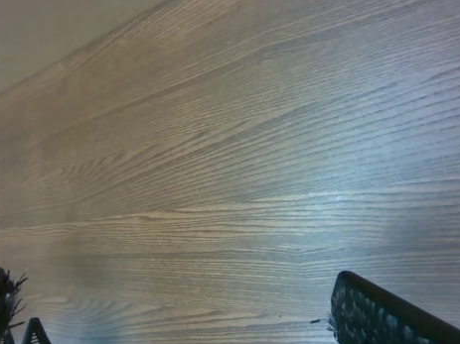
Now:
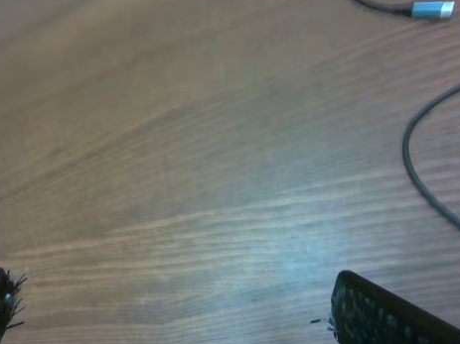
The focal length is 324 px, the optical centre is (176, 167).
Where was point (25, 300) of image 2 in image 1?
[195, 241]
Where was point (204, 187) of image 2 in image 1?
[330, 174]
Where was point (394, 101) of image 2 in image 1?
out of view
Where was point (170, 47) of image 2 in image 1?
[295, 44]
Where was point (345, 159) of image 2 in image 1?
[451, 161]
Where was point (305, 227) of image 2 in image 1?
[411, 210]
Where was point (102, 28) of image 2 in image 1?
[226, 18]
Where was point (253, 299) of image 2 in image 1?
[367, 254]
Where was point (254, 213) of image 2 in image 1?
[371, 196]
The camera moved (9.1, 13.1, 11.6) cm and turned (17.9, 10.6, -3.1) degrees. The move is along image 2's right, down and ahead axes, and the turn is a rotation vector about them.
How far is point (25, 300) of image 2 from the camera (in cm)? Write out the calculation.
Match in image 1: (195, 241)
Lens distortion: small
Corrected for the turn = (195, 241) rotated by (-17.9, -10.6, 3.1) degrees = (125, 361)
Parallax in x = 125 - 25 = 100 px
Pixels from centre = 125 - 176 = -51 px
Depth = (focal length * move right - pixels from centre * move ahead) / parallax = (324 * 9.1 - (-51) * 11.6) / 100 = (2948.4 - (-591.6)) / 100 = 3540 / 100 = 35.4 cm
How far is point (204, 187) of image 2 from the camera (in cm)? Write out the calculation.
Match in image 1: (330, 174)
Lens distortion: small
Corrected for the turn = (330, 174) rotated by (-17.9, -10.6, 3.1) degrees = (265, 282)
Parallax in y = 282 - 187 = 95 px
Pixels from centre = 282 - 167 = 115 px
Depth = (focal length * move down - pixels from centre * move ahead) / parallax = (324 * 13.1 - 115 * 11.6) / 95 = (4244.4 - 1334) / 95 = 2910.4 / 95 = 30.6 cm
